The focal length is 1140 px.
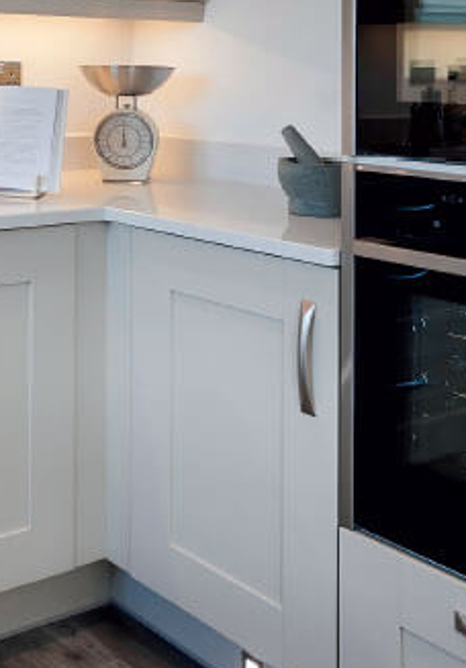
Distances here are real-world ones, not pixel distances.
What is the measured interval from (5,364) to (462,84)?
110 cm

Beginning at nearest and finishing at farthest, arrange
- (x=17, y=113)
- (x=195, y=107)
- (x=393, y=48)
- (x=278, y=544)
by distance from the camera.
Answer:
(x=393, y=48), (x=278, y=544), (x=17, y=113), (x=195, y=107)

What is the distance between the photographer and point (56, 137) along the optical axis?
8.12 feet

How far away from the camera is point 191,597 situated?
232 cm

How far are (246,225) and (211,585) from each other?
27.4 inches

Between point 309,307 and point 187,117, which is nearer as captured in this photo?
point 309,307

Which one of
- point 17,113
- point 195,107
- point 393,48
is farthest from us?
point 195,107

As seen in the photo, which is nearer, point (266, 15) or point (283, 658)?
point (283, 658)

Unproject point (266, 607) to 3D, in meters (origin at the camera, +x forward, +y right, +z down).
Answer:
(2.15, 0.06, 0.49)

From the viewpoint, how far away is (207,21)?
9.42ft

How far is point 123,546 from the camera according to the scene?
2.49 metres

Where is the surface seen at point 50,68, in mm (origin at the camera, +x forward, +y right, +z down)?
(2917, -479, -698)

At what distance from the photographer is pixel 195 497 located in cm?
227

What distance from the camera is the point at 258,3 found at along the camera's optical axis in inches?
107

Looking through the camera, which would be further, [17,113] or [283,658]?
[17,113]

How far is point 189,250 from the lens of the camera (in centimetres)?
218

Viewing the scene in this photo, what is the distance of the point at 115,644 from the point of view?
8.22 feet

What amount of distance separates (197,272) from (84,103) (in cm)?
104

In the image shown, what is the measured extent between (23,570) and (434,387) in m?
1.03

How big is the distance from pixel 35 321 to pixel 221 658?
767mm

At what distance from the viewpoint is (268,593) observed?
2.14 metres

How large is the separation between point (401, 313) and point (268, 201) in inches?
29.8

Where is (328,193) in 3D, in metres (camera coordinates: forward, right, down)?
(2.22, 0.18, -0.27)
